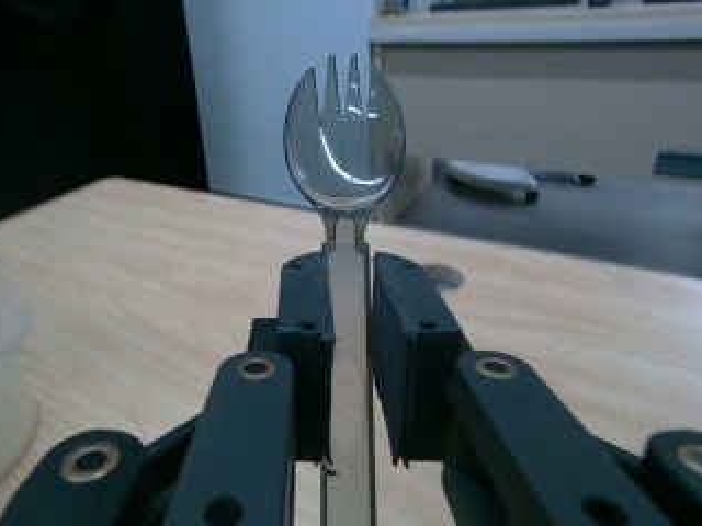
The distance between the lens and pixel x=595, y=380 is 33 centimeters.
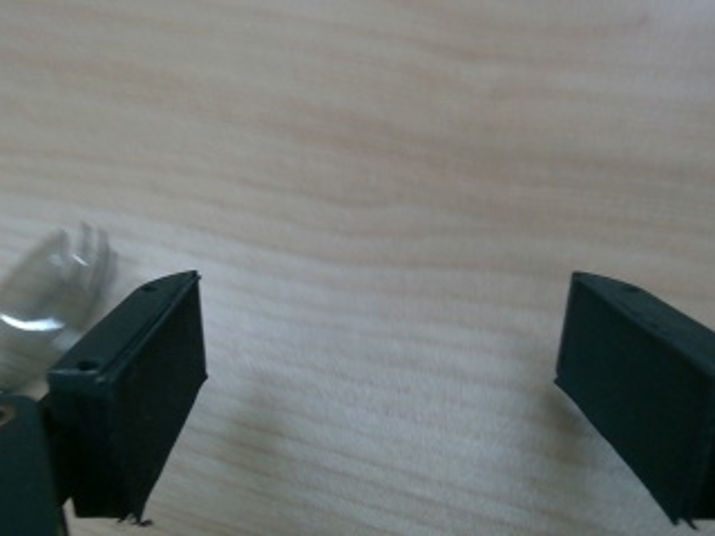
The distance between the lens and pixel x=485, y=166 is 14 centimeters.
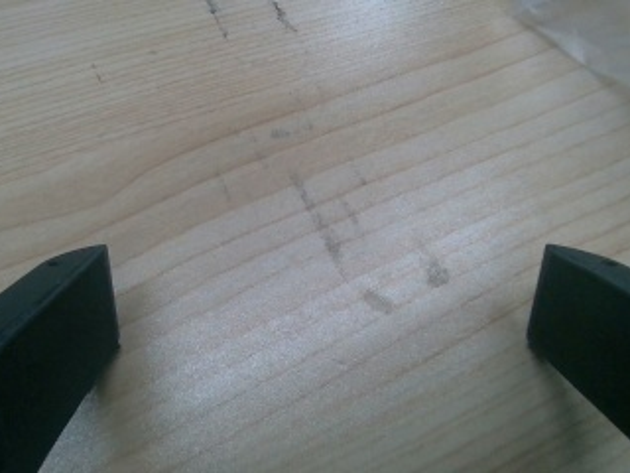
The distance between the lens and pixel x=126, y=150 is 12 centimeters.
